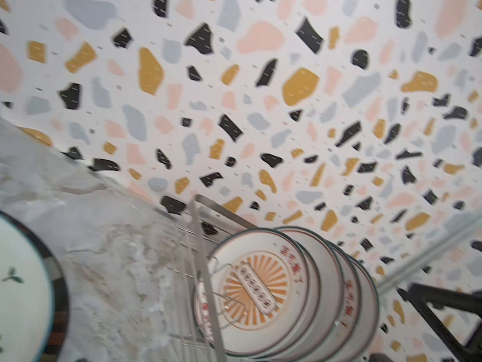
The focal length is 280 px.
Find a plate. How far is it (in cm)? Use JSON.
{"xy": [257, 266], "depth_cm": 41.8}
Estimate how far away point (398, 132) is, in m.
0.571
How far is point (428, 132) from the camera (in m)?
0.581
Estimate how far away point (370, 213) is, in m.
0.695
